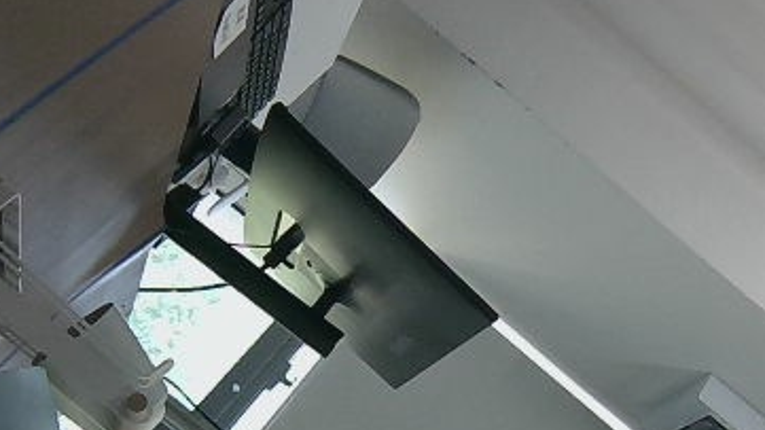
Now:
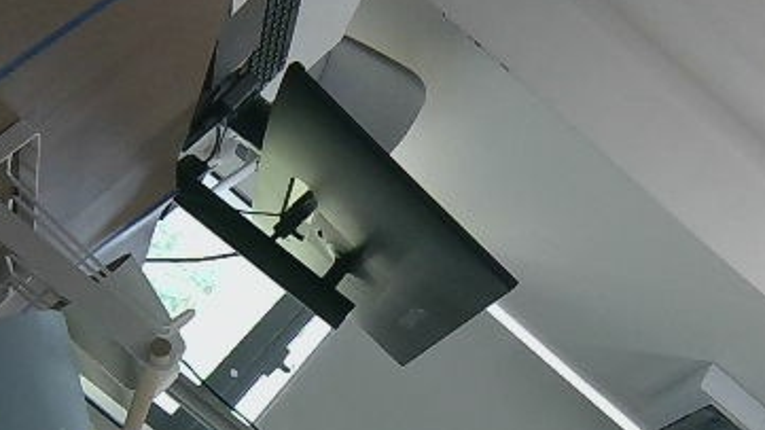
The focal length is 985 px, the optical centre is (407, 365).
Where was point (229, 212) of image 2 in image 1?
[220, 245]
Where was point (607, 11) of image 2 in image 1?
[600, 27]
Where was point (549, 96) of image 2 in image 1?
[544, 112]
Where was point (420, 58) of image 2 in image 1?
[414, 75]
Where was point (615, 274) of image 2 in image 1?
[613, 287]
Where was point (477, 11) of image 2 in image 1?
[471, 29]
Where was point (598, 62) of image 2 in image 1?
[592, 77]
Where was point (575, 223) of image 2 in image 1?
[572, 237]
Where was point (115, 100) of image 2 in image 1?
[96, 154]
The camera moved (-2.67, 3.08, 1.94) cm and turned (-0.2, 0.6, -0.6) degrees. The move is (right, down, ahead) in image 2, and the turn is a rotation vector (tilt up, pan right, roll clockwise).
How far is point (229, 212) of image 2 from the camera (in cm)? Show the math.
Match in image 1: (220, 245)
Lens distortion: small
With the camera's turn undone = (220, 245) rotated by (0.2, -0.6, 0.6) degrees = (210, 239)
Parallax in y = 239 − 212 = 27 px
Pixels from centre = 239 − 365 = -126 px
Depth = (focal length × move down − pixels from centre × move ahead) ÷ parallax = (985 × 3.08 − (-126) × 1.94) ÷ 27 = (3033.8 − (-244.44)) ÷ 27 = 3278.24 ÷ 27 = 121.4 cm
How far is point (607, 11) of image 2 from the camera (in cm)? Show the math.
Match in image 1: (600, 27)
Lens distortion: small
With the camera's turn undone = (600, 27) rotated by (0.2, -0.6, 0.6) degrees = (593, 26)
Parallax in y = 26 − 11 = 15 px
Pixels from centre = 26 − 365 = -339 px
Depth = (focal length × move down − pixels from centre × move ahead) ÷ parallax = (985 × 3.08 − (-339) × 1.94) ÷ 15 = (3033.8 − (-657.66)) ÷ 15 = 3691.46 ÷ 15 = 246.1 cm
